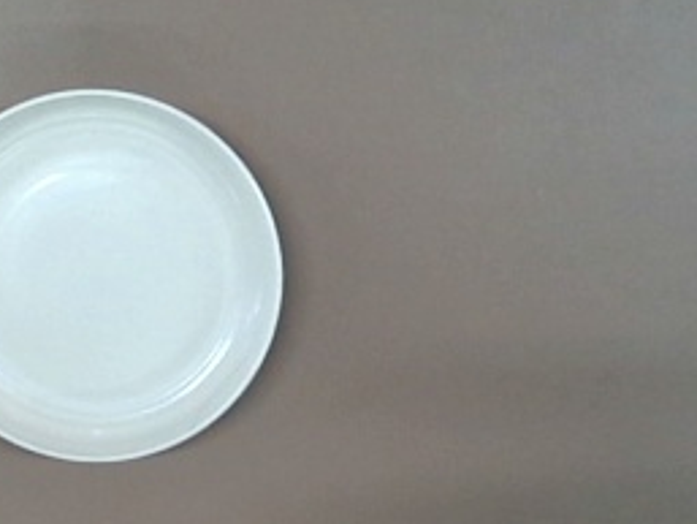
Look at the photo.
If I drew a straight line from pixel (47, 327) to pixel (155, 120), how long would it be? (Unit: cm) A rough figure will do. Write numbers in words.
Thirteen centimetres.
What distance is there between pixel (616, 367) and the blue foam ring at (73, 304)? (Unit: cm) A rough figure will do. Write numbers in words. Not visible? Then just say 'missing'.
missing
Can you see the beige plate? (yes/no)
Yes.
